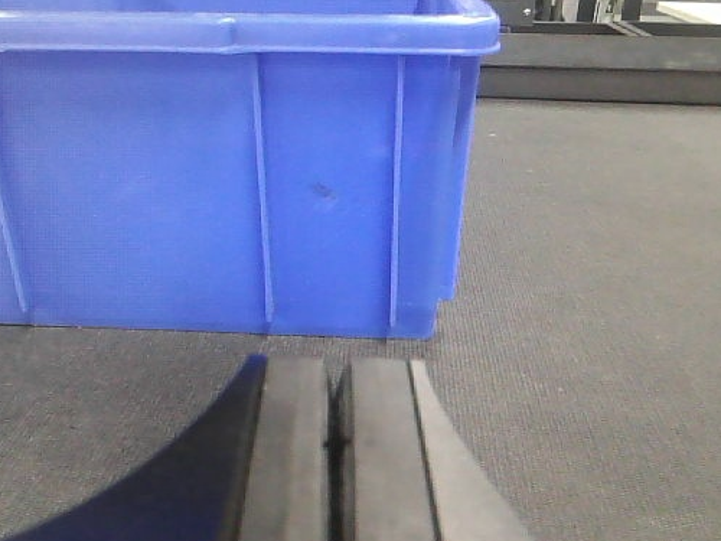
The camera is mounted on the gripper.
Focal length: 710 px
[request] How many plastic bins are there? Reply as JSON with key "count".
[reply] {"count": 1}
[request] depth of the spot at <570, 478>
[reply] 30.6cm
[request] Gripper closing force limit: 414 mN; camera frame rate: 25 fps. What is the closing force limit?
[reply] The closing force limit is 414 mN.
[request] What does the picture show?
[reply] A gripper's closed fingers point toward a blue plastic bin sitting on a dark grey textured surface.
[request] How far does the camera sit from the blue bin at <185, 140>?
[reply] 34.0cm
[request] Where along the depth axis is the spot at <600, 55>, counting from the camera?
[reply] 95.0cm
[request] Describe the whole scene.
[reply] A blue plastic container with vertical ribs and a thick rim stands on a grey textured surface, filling much of the upper left. The gripper's fingers reach in from the bottom center, and the surface to the right is clear. Dark horizontal structures run across the background at the upper right.
